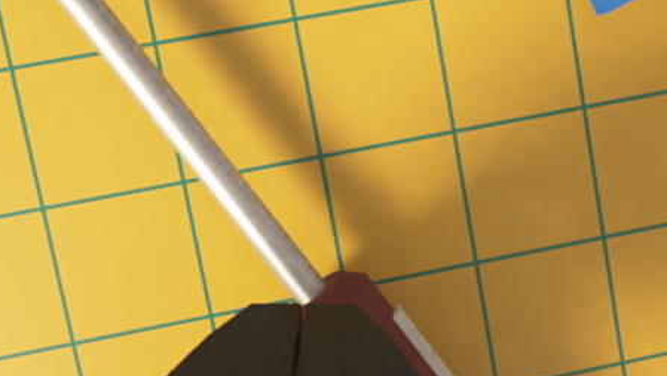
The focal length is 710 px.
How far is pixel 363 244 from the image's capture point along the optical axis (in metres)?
0.12

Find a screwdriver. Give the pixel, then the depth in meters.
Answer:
(232, 182), 0.110 meters

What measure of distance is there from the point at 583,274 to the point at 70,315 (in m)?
0.09

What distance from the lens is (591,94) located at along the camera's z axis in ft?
0.40

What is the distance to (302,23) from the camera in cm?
11.9

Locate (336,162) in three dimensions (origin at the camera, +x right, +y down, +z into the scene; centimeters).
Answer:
(0.1, -0.4, 12.2)

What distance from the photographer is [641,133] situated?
0.407 feet

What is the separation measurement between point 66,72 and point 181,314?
0.148 feet

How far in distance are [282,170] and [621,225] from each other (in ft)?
0.20

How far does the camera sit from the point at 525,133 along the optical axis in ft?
0.40

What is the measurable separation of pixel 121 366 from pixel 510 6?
3.59 inches

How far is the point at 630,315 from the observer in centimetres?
12.8

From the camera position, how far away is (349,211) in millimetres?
123

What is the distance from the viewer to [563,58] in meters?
0.12

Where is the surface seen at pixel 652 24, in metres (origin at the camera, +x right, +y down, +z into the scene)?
(0.056, -0.029, 0.122)
